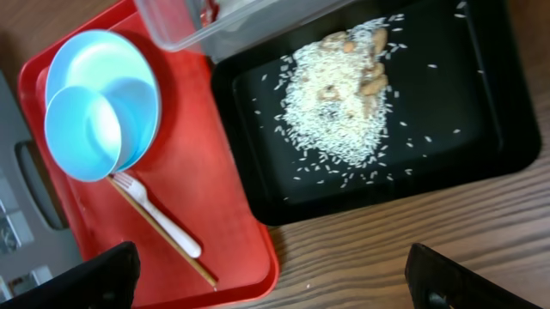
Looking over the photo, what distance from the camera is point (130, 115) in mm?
355

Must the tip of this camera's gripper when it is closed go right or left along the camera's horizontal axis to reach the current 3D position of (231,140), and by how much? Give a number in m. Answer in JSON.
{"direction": "left", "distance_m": 0.045}

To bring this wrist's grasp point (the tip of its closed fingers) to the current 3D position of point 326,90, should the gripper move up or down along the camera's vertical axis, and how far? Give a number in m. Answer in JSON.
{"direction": "up", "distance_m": 0.102}

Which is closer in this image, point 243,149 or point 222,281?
point 243,149

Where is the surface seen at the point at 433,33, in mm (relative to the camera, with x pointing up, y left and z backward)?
(118, -157, -270)

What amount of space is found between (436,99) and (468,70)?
0.04 m

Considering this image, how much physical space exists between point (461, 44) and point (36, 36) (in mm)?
548

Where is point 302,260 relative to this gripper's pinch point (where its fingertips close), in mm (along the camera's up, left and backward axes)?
(-96, -38, -246)

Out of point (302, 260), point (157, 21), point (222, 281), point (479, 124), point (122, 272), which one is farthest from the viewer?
point (222, 281)

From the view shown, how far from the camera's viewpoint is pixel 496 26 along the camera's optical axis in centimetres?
23.7

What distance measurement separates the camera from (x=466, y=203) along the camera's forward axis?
28.5 centimetres

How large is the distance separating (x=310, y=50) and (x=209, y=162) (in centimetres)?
18.1

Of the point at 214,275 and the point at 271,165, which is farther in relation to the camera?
the point at 214,275

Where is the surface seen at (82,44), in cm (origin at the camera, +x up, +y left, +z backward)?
(14.3, 24.8, -36.0)

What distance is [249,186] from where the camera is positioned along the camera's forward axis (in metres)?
0.32

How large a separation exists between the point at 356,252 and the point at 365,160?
10.9 cm

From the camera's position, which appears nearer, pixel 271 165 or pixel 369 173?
pixel 369 173

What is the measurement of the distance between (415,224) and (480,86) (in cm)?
15.3

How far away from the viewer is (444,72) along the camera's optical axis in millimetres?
272

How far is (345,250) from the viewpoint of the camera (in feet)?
1.07

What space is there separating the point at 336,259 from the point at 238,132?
0.621 feet

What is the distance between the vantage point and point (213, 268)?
0.37 metres

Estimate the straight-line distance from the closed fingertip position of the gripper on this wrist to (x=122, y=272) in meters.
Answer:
0.05

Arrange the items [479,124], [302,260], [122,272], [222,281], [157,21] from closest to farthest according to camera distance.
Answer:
[122,272]
[157,21]
[479,124]
[302,260]
[222,281]

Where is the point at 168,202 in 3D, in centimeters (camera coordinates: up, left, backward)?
(-6.7, 14.2, -37.8)

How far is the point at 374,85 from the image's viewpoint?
281 mm

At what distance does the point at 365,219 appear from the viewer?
315 millimetres
